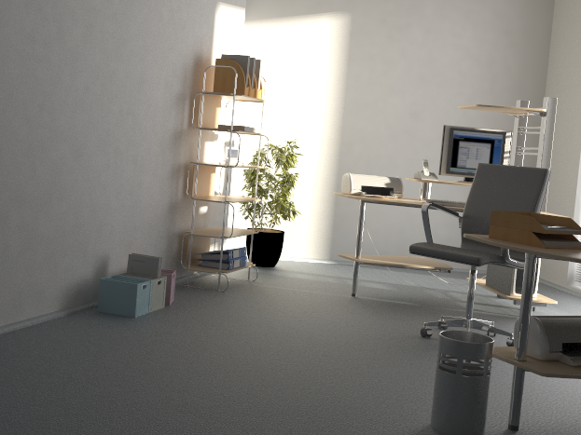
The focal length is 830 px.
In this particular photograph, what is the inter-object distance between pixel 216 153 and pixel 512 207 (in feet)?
8.01

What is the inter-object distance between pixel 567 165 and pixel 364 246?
6.44 ft

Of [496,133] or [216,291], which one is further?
[496,133]

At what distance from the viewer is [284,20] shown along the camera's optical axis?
7.51 metres

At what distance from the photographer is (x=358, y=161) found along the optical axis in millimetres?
7737

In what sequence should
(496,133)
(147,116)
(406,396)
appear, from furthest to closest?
(496,133), (147,116), (406,396)

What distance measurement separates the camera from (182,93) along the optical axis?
5.74 meters

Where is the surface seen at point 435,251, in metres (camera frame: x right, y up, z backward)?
(0.82, -0.20, -4.73)

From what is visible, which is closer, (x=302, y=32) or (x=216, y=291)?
(x=216, y=291)

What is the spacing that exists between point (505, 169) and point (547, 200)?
2.88 meters

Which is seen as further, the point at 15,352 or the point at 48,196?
the point at 48,196

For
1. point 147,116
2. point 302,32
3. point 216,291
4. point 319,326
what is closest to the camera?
point 319,326

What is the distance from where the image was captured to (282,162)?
702cm

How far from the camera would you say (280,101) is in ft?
24.9

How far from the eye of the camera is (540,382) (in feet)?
13.4

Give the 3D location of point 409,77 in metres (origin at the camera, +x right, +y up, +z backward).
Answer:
(1.12, 1.31, -7.74)

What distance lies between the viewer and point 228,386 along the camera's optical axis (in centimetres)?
355

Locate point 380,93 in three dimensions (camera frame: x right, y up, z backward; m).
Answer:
(0.84, 1.16, -7.71)

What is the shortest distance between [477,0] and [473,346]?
5387 millimetres

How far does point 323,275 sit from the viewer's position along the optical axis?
697cm

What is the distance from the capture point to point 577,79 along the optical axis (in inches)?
289

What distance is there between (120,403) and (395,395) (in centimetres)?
120

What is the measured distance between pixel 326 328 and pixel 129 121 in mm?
1749
